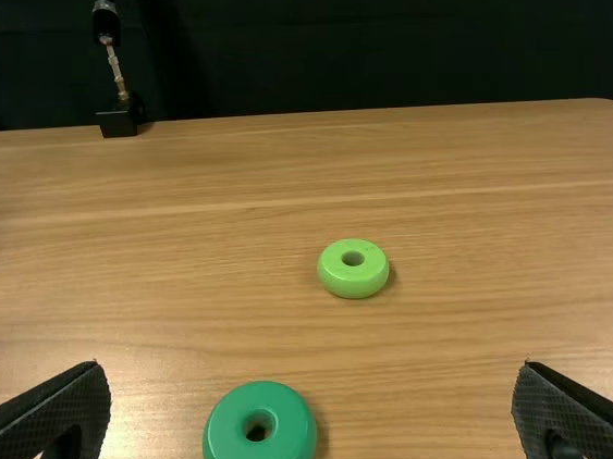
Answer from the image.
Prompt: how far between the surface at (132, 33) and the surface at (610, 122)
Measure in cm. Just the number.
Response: 69.6

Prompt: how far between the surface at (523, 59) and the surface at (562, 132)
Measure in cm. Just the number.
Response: 22.1

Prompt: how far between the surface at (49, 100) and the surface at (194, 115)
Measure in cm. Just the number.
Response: 24.7

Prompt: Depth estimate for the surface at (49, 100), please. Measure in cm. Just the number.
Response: 71.9

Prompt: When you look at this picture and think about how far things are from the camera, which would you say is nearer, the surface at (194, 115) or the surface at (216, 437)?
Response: surface at (216, 437)

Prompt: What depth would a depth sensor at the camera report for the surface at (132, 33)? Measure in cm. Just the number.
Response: 65.5

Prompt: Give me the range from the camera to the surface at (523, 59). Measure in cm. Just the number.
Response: 67.9

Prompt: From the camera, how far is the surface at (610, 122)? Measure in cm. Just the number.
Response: 54.3

